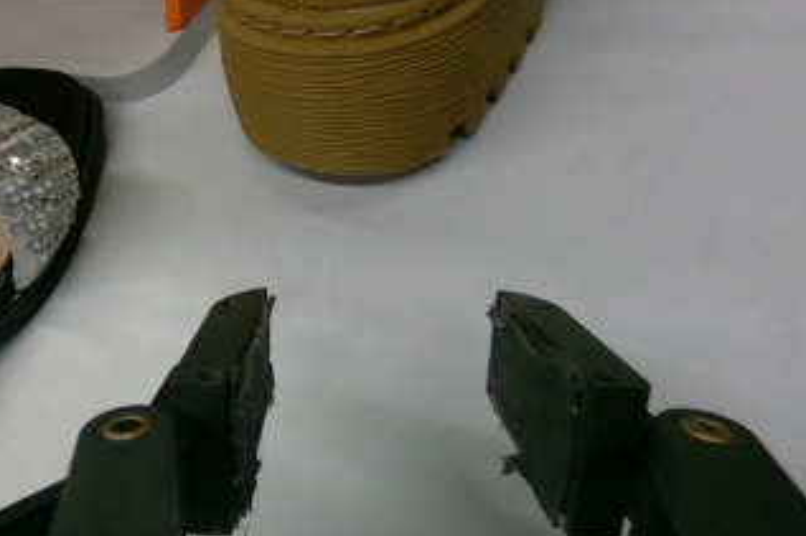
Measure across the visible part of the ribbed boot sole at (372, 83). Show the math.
True span ~ 8.6 cm
Endpoints: (230, 83), (504, 83)
Span in the image = 504 - 230 = 274 px
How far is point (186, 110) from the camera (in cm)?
21.2
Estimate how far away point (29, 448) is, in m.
0.145
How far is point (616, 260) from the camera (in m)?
0.142
